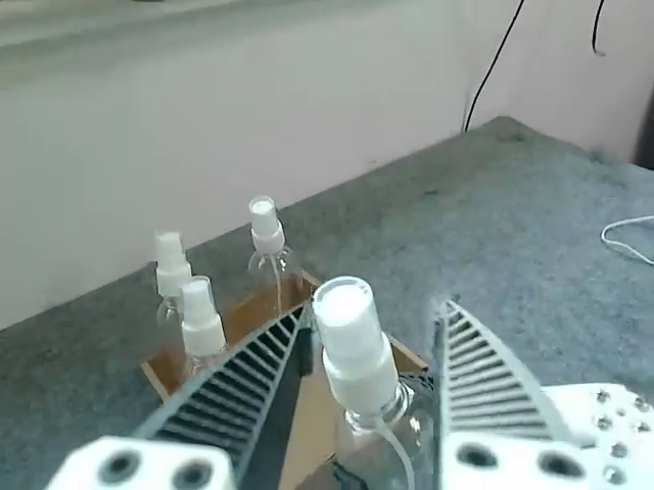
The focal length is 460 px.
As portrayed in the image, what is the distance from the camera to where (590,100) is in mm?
891

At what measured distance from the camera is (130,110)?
16.89 inches

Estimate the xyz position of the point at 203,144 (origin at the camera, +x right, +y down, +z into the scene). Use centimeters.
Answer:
(-12.8, -10.5, 48.6)

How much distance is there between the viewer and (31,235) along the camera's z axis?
0.425 meters

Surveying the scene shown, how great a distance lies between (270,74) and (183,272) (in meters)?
0.278

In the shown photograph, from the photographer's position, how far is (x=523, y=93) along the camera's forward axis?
30.17 inches

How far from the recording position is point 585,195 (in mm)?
562

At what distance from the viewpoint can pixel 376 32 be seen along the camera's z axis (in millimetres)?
551

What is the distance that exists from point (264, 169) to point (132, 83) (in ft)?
0.559

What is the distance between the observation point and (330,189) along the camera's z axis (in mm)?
619

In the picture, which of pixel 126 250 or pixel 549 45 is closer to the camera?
pixel 126 250

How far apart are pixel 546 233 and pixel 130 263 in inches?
17.84

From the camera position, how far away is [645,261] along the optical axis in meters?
0.461

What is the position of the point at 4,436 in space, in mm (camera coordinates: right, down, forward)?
(-249, 149, 355)

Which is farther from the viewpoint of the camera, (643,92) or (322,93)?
(643,92)

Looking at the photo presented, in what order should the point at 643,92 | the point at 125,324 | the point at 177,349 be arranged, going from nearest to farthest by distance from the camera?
the point at 177,349, the point at 125,324, the point at 643,92

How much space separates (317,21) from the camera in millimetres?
501

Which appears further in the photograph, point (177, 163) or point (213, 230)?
point (213, 230)

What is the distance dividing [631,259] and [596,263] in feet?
0.120

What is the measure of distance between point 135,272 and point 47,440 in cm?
19.4

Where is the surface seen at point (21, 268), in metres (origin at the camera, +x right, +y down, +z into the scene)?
(-0.284, 0.023, 0.433)

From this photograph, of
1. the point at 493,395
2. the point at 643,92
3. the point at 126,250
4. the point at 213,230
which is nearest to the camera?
the point at 493,395

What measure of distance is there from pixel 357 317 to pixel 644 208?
55.0 cm
